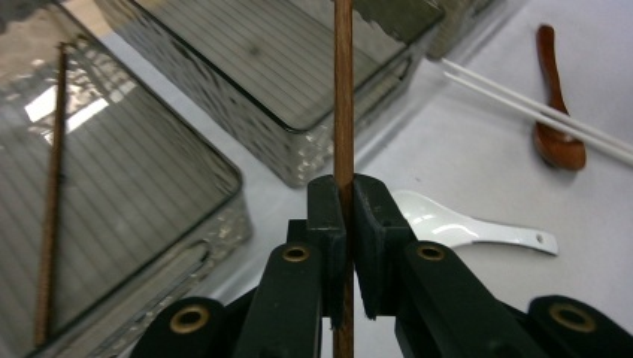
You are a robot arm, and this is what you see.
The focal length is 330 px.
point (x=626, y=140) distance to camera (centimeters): 28.4
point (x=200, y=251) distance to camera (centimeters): 17.1
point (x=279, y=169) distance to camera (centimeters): 23.1
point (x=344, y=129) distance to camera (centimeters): 8.7
